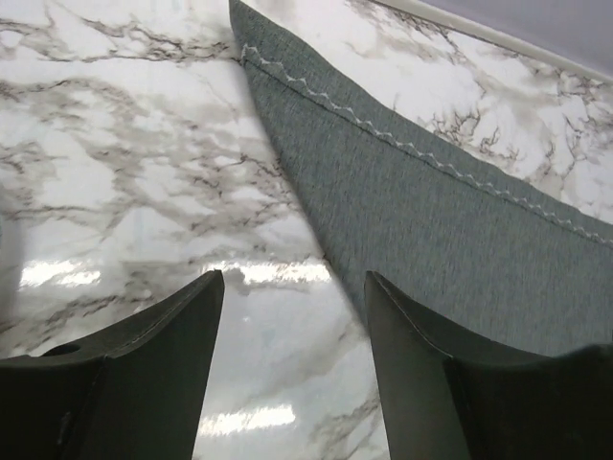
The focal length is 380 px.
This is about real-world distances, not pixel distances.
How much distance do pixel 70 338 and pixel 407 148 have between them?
0.262 m

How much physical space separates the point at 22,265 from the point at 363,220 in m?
0.210

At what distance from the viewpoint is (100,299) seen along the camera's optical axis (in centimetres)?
20.7

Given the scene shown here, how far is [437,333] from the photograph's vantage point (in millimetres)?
86

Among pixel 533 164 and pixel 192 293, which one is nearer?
pixel 192 293

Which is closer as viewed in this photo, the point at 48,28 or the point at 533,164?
the point at 48,28

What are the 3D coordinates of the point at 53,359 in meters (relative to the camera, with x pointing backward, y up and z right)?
(-0.067, -0.023, -0.046)

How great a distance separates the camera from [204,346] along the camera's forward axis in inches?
4.93

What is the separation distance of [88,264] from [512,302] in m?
0.335

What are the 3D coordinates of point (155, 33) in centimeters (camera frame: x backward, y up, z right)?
(-23.0, 12.5, -9.5)

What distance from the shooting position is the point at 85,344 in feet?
0.260

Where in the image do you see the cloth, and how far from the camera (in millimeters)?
(430, 230), 303 millimeters

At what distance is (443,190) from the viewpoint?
0.312 meters

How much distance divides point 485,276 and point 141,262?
0.273 meters

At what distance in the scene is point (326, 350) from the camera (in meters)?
0.260

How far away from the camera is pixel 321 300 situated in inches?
10.28

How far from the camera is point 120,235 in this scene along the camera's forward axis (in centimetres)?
21.3

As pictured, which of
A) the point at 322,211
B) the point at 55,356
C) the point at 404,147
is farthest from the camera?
the point at 404,147
